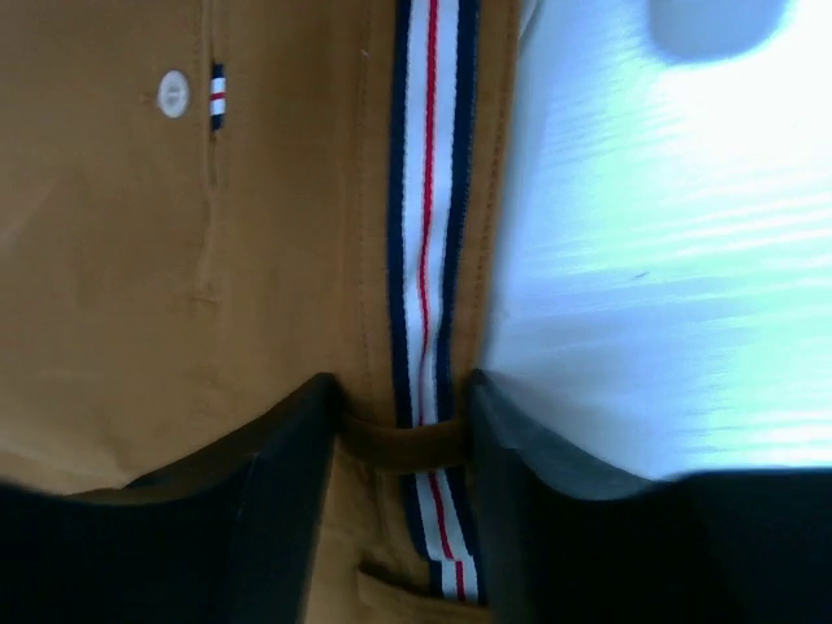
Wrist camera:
Estimate how far the striped inner waistband near <428, 261> sits to the left or right of the gripper tips. 0.8 centimeters to the right
How far ahead along the tool axis is the striped inner waistband near <428, 261> from the TCP? 1.8 centimeters
